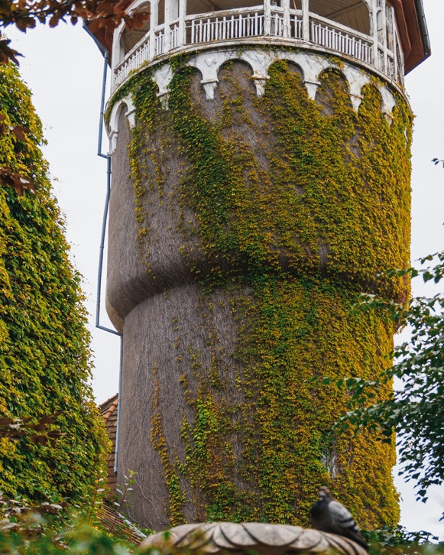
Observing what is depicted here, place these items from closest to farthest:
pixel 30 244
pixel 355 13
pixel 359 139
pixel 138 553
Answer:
pixel 138 553 < pixel 30 244 < pixel 359 139 < pixel 355 13

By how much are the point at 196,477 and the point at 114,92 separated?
588 centimetres

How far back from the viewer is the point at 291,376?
1167 centimetres

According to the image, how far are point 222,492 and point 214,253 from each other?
2.98 metres

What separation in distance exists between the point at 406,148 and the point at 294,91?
2088mm

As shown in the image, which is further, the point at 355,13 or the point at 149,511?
the point at 355,13

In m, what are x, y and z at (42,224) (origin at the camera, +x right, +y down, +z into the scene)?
(-2.07, -0.60, 11.30)

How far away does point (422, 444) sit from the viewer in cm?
939

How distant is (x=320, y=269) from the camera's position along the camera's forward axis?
1224 centimetres

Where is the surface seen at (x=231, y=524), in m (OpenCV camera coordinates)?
(0.06, 1.39, 5.38)

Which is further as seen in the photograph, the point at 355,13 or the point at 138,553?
the point at 355,13

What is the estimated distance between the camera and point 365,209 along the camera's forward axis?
41.9 ft

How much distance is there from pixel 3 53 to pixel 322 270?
7.08 m

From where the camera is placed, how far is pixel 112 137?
47.0ft

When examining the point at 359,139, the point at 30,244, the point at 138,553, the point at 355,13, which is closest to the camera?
the point at 138,553

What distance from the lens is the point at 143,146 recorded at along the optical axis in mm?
13377

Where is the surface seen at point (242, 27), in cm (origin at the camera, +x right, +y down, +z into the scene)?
(28, -337, 1337)

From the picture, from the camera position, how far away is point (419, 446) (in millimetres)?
9375

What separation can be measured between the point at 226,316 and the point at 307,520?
2.74 metres

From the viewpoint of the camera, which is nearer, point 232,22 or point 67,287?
point 67,287

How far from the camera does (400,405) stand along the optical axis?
894cm

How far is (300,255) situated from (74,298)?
286 centimetres

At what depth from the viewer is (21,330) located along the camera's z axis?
10360 mm
